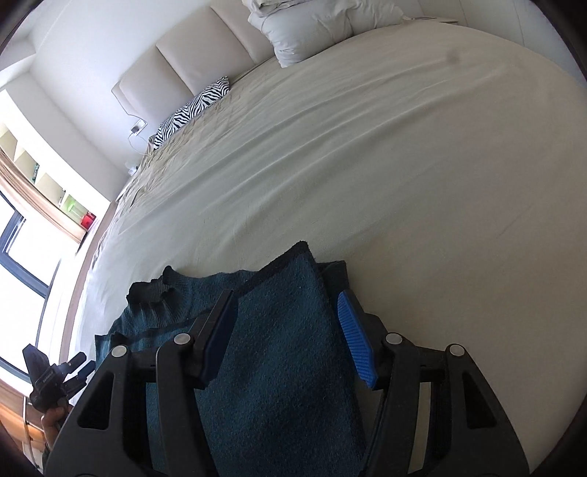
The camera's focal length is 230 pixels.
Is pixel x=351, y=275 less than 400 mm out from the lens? Yep.
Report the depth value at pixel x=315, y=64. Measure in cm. The camera is 56.6 cm from pixel x=315, y=64.
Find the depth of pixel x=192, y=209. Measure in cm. Maybe 37.8 cm.
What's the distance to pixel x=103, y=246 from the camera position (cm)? It's about 71.4 cm away.
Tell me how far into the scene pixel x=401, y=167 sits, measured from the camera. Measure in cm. 20.3 cm from the camera.
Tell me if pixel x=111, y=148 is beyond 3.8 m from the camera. Nope.
